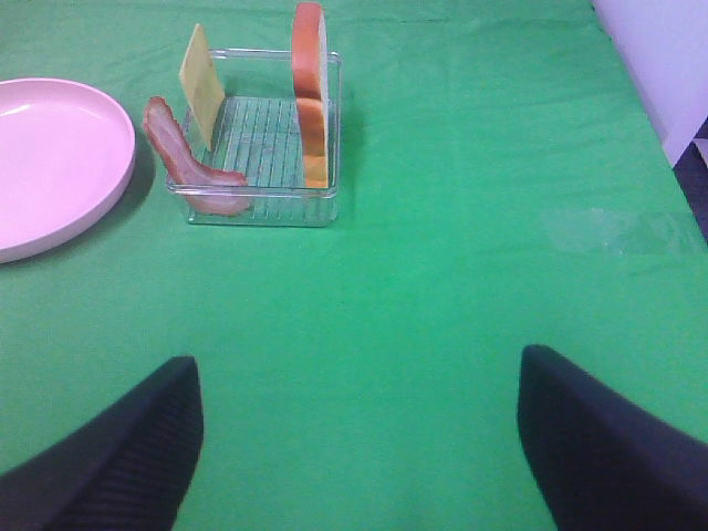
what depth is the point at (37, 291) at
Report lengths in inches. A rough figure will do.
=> 16
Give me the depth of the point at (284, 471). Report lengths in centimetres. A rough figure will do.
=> 34
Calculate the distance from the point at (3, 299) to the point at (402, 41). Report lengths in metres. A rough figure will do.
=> 0.47
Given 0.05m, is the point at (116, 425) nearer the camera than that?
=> no
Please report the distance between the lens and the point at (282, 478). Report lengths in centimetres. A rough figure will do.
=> 34
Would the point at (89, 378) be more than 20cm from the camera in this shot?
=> yes
